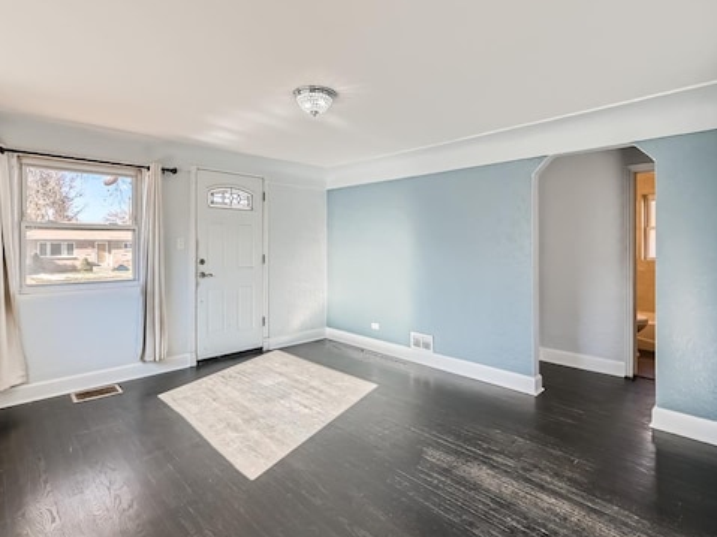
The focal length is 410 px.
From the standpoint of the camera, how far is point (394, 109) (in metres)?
3.04

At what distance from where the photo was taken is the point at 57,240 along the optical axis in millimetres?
3538

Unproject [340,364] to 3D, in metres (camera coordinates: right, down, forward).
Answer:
(-0.20, 1.04, 4.61)

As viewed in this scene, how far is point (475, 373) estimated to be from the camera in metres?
4.21

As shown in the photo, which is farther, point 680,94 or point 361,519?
point 680,94

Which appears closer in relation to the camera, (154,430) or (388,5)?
(388,5)

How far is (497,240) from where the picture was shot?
402 centimetres

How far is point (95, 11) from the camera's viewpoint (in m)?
1.73

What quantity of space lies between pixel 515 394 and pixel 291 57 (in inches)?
130

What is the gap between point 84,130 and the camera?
11.7ft

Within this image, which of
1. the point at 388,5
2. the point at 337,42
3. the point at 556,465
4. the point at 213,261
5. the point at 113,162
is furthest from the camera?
the point at 213,261

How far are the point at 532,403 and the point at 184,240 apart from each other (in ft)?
12.1

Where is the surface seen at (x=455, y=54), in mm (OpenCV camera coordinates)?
(514, -1137, 2157)

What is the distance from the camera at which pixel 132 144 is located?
3.90 meters

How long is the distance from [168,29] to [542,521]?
9.75ft

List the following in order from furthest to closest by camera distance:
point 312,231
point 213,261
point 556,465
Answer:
point 312,231 > point 213,261 > point 556,465

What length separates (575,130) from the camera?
11.2 feet

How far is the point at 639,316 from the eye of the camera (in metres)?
5.49

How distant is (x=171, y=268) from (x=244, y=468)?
2.47 m

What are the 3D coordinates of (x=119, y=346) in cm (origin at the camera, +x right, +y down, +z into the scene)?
(-229, 74, 393)

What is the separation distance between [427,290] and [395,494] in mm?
2568

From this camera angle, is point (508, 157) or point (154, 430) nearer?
point (154, 430)

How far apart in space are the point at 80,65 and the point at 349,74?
60.5 inches
